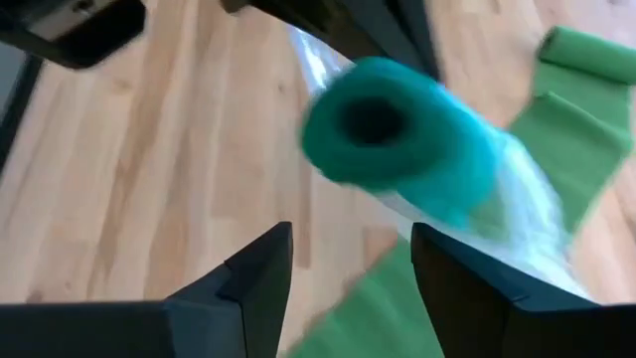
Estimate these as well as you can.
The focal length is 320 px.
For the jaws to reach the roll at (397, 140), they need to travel 1.1 centimeters right, 3.3 centimeters up and 0.3 centimeters back.
